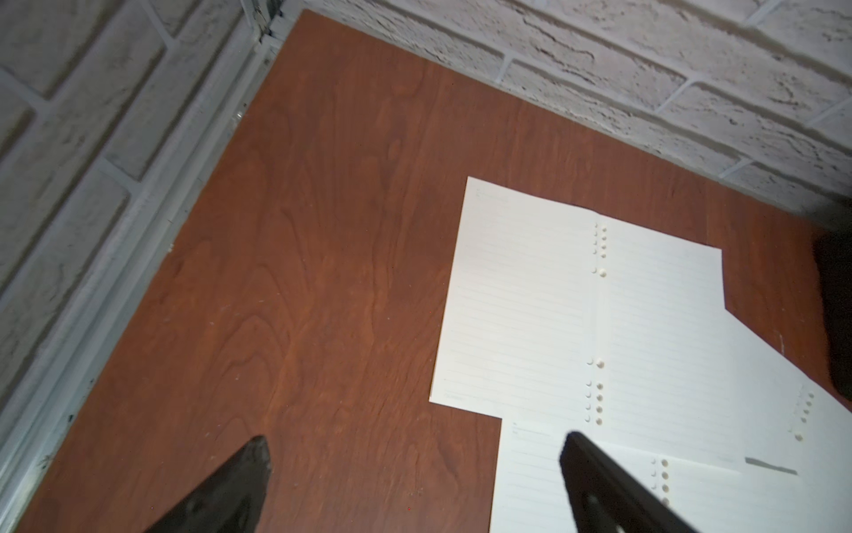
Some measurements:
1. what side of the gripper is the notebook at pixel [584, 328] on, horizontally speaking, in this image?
right
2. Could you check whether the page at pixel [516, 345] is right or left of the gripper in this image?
right
